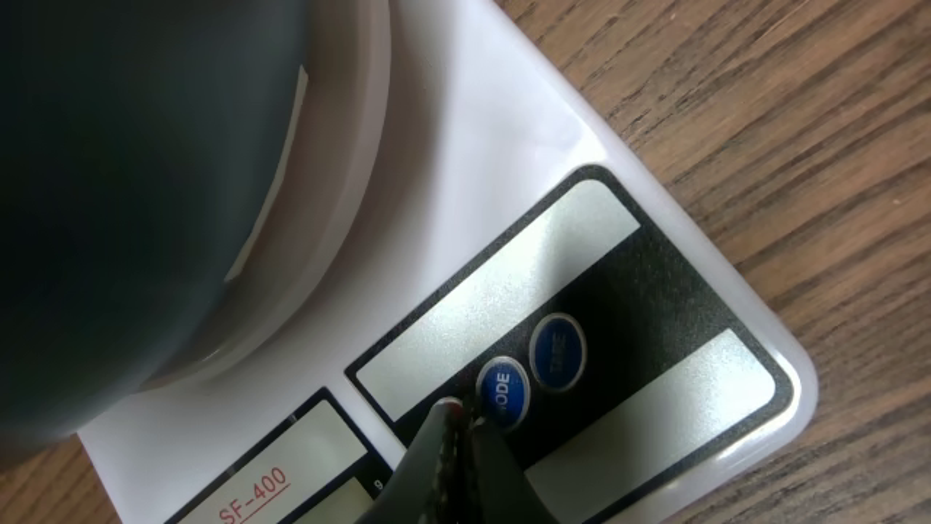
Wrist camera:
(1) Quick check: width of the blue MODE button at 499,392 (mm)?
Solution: About 10 millimeters.
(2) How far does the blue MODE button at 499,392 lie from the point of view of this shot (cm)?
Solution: It's 9.5 centimeters away.
